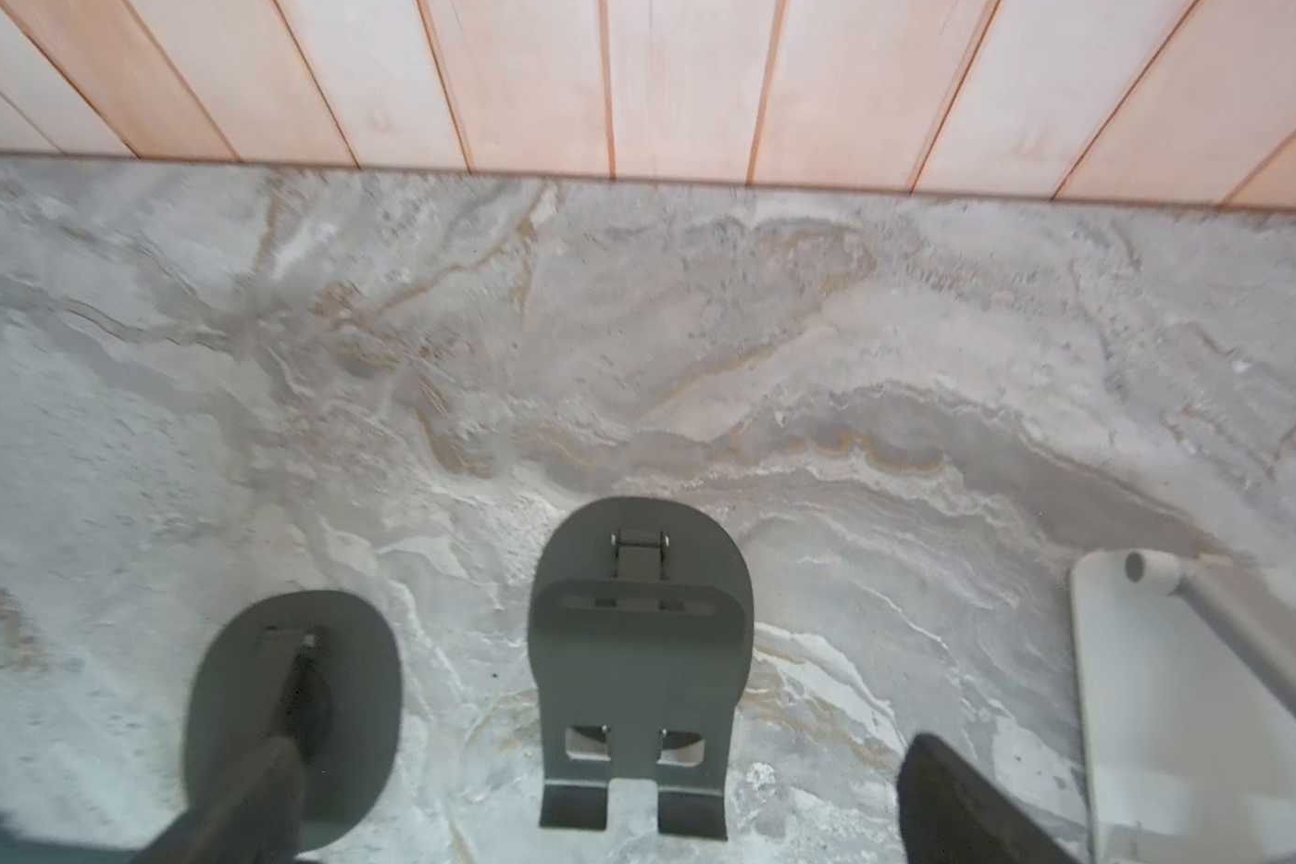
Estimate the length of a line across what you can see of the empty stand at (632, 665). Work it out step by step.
True span ≈ 6.2 cm
Edges: (528, 658), (748, 674)
Span in the image = √((748 - 528)² + (674 - 658)²) = 221 px
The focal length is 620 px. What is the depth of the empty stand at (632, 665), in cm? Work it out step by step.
Depth = focal length · true span / span in the image = 620 · 6.2 / 221 = 17.4 cm
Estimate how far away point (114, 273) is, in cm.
31.1
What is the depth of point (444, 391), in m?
0.27
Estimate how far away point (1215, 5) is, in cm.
21.6
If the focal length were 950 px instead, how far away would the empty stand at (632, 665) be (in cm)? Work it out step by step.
Depth = focal length · true span / span in the image = 950 · 6.2 / 221 = 26.7 cm
